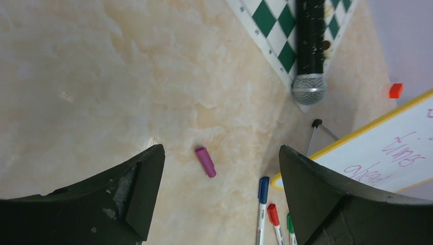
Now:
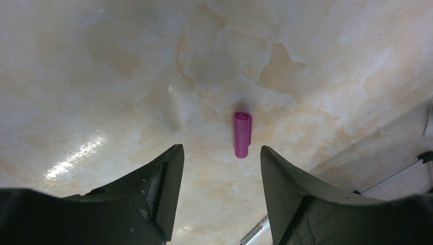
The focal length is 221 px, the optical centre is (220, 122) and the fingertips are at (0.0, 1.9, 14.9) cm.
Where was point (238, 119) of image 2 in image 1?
[198, 152]
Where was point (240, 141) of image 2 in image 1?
[208, 166]
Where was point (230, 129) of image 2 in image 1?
[197, 162]
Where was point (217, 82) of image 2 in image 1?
[177, 138]
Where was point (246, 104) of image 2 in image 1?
[198, 142]
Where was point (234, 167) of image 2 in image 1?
[214, 189]
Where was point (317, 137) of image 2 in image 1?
[249, 143]
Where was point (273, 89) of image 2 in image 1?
[208, 127]
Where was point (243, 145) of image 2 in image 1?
[211, 168]
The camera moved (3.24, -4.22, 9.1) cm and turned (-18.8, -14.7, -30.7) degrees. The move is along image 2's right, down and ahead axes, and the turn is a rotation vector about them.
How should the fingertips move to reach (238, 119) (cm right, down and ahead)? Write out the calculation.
In image 1: (198, 152)
Lens distortion: small
With the camera's turn undone = (198, 152) rotated by (18.8, 14.7, 30.7) degrees = (260, 81)
Parallax in y = 81 - 119 = -38 px
Pixels from centre = 81 - 122 = -41 px
Depth = (focal length * move down - pixels from centre * move ahead) / parallax = (221 * (-4.22) - (-41) * 9.1) / (-38) = (-932.62 - (-373.1)) / (-38) = -559.52 / (-38) = 14.7 cm
Right of the camera = (x - centre x) * depth / focal length = (238 - 220) * 14.7 / 221 = 1.2 cm
Down from the camera = (y - centre y) * depth / focal length = (119 - 122) * 14.7 / 221 = -0.2 cm
From the fingertips = (right, down, depth) - fingertips = (1.2, -0.2, 14.7) - (0.0, 1.9, 14.9) = (1.2, -2.1, -0.2) cm
Between the fingers? maybe
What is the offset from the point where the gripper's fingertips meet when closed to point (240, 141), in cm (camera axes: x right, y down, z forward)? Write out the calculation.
In image 1: (208, 166)
Lens distortion: small
With the camera's turn undone = (208, 166) rotated by (18.8, 14.7, 30.7) degrees = (261, 99)
Parallax in y = 99 - 141 = -42 px
Pixels from centre = 99 - 122 = -23 px
Depth = (focal length * move down - pixels from centre * move ahead) / parallax = (221 * (-4.22) - (-23) * 9.1) / (-42) = (-932.62 - (-209.3)) / (-42) = -723.32 / (-42) = 17.2 cm
Right of the camera = (x - centre x) * depth / focal length = (240 - 220) * 17.2 / 221 = 1.6 cm
Down from the camera = (y - centre y) * depth / focal length = (141 - 122) * 17.2 / 221 = 1.5 cm
From the fingertips = (right, down, depth) - fingertips = (1.6, 1.5, 17.2) - (0.0, 1.9, 14.9) = (1.6, -0.4, 2.3) cm
Between the fingers? no
